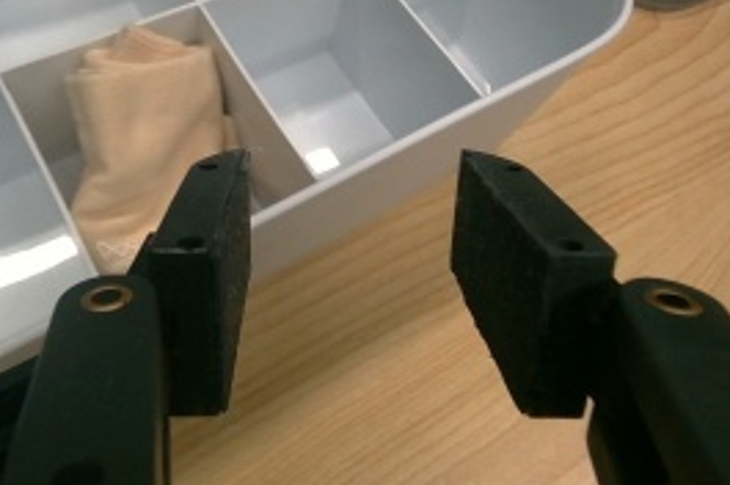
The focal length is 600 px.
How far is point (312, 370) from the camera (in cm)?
19.3
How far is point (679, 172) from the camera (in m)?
0.255
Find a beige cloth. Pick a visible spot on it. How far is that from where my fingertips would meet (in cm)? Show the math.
Where the fingertips would meet: pixel (348, 205), depth ~ 11.4 cm
Beige cloth: pixel (144, 84), depth ~ 16.6 cm
Ahead = object depth - fingertip depth = 16.6 - 11.4 = 5.2 cm
Right of the fingertips ~ -5.2 cm
Down from the fingertips ~ -3.0 cm
Distance = sqrt(ahead**2 + right**2 + down**2) = sqrt(5.2**2 + (-5.2)**2 + (-3.0)**2) = 7.9 cm
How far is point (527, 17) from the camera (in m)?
0.226
